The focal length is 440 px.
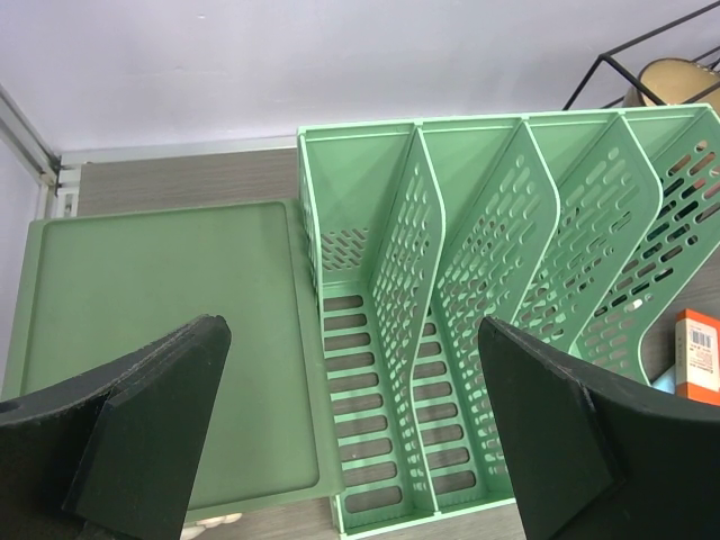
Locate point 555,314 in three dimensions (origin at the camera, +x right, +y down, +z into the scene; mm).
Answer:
(192, 42, 436)

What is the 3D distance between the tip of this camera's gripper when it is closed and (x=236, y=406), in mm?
142

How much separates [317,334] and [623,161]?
258 mm

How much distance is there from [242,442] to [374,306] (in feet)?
0.96

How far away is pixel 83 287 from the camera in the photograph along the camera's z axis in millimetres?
281

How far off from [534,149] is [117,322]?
29.5 centimetres

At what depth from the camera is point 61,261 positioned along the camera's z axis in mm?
287

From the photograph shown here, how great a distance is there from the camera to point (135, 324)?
273 millimetres

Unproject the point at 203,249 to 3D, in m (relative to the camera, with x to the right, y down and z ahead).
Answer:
(-0.107, -0.016, 0.299)

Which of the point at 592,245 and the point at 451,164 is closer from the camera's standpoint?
the point at 451,164

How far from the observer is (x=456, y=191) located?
38.4 cm

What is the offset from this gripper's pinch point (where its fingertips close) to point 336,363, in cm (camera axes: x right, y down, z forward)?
(-2.4, 8.4, 34.4)

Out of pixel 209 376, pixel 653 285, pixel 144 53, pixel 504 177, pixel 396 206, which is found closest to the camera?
pixel 209 376

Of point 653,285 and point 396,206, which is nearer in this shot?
point 396,206

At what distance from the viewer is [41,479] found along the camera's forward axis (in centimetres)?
6.3

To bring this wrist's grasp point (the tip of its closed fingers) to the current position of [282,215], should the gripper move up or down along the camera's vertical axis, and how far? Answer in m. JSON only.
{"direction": "up", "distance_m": 0.059}

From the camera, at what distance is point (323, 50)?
0.53 meters

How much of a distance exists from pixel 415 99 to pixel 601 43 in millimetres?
266

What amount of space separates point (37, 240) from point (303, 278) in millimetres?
179

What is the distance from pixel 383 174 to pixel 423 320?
0.12 m

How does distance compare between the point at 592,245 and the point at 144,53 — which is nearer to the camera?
the point at 592,245

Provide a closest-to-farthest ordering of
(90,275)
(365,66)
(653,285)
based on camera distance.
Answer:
(90,275)
(653,285)
(365,66)

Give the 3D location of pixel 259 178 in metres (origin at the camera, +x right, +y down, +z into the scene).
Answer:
(-0.139, -0.128, 0.602)

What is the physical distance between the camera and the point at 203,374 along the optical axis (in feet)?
0.42

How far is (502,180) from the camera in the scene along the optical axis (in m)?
0.35

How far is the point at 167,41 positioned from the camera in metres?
0.48

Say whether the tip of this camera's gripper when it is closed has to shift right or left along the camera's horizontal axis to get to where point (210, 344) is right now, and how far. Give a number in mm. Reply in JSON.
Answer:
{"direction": "left", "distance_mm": 43}
